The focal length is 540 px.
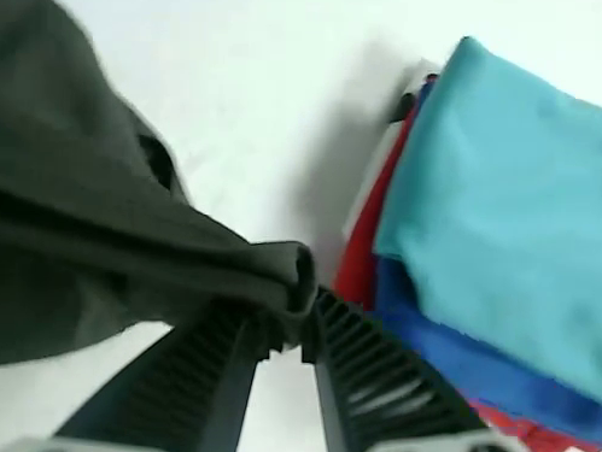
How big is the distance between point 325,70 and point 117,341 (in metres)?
0.17

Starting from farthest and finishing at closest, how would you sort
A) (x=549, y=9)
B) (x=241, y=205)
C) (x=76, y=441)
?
(x=549, y=9), (x=241, y=205), (x=76, y=441)

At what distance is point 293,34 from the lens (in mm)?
294

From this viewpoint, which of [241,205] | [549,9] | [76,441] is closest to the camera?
[76,441]

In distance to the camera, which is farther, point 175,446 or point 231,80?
point 231,80

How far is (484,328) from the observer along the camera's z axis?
203 millimetres

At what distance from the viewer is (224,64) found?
279 mm

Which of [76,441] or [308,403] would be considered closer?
[76,441]

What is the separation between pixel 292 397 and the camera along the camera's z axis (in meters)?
0.25

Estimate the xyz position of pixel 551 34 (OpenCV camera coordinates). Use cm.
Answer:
(16.4, -12.5, 34.9)

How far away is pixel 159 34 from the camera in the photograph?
0.27 meters

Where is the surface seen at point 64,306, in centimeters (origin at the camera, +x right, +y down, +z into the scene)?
(-9.3, 3.2, 21.8)

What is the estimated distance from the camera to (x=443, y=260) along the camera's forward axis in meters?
0.20

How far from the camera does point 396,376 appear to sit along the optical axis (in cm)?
9.8

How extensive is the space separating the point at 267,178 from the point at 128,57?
0.09m

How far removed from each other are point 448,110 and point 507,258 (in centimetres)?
6.9

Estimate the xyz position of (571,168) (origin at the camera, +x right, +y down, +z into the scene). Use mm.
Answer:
(120, -26, 238)

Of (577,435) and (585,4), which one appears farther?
(585,4)

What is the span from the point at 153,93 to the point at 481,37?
0.660 ft

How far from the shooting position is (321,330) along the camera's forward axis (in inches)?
4.51

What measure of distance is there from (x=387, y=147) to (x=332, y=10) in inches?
3.63

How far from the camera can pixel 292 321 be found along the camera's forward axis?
125mm

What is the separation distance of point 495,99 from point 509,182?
0.136 ft
